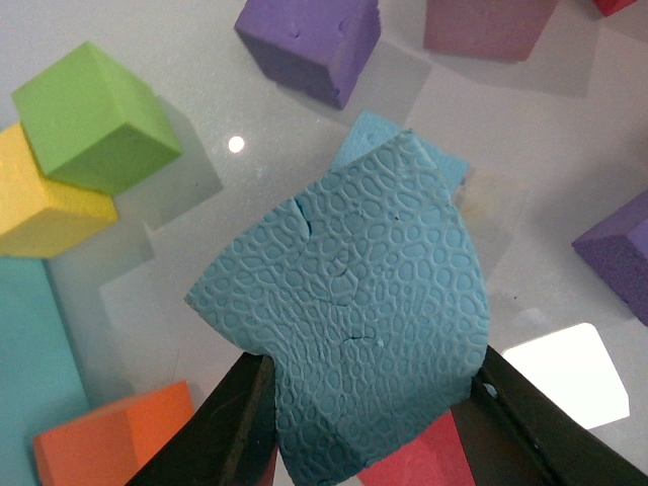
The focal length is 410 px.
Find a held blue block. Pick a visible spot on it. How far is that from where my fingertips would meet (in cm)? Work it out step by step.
Where the fingertips would meet: pixel (358, 333), depth ≈ 10.2 cm
Held blue block: pixel (355, 315), depth ≈ 8.2 cm
Ahead = object depth - fingertip depth = 8.2 - 10.2 = -2.0 cm
Right of the fingertips ≈ -0.2 cm
Down from the fingertips ≈ -0.8 cm
Straight-line distance = √(ahead² + right² + down²) = √((-2.0)² + (-0.2)² + (-0.8)²) = 2.2 cm
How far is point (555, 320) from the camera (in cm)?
23.2
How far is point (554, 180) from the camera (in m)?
0.24
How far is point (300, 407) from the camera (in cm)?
8.5
